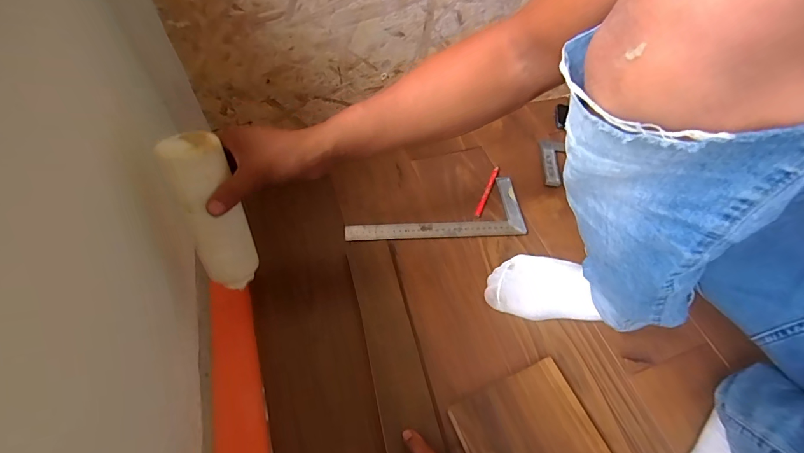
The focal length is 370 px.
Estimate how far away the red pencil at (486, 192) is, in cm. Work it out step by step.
Opposite edges: (498, 166), (476, 217)
Real span parallel to the image plane: about 9.9 cm
Span in pixels = sqrt((498 - 476)^2 + (217 - 166)^2) = 56 px
Distance = focal length * real span / span in pixels = 370 * 9.9 / 56 = 65.4 cm
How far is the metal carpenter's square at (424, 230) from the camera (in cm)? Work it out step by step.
Opposite edges: (345, 227), (523, 218)
Real span parallel to the image plane: about 30.6 cm
Span in pixels = sqrt((523 - 345)^2 + (227 - 218)^2) = 178 px
Distance = focal length * real span / span in pixels = 370 * 30.6 / 178 = 63.6 cm
